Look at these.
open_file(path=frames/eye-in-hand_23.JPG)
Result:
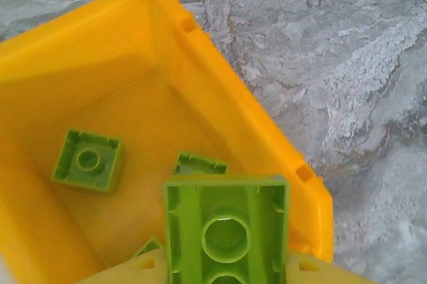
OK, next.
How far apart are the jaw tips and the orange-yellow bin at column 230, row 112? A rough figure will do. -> 8 cm away.
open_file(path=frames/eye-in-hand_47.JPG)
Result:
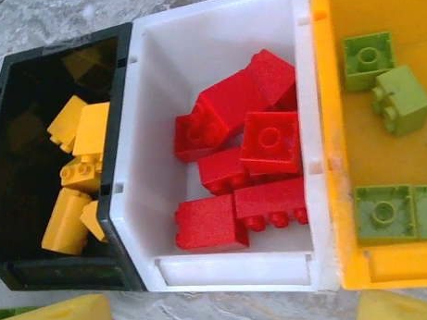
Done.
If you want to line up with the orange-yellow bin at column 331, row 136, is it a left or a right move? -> Right, as far as I can tell.
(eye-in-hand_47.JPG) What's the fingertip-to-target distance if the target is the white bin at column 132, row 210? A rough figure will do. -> I'd put it at 13 cm.
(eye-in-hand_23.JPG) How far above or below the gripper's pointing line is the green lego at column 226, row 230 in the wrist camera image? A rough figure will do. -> That's 2 cm up, gripper frame.
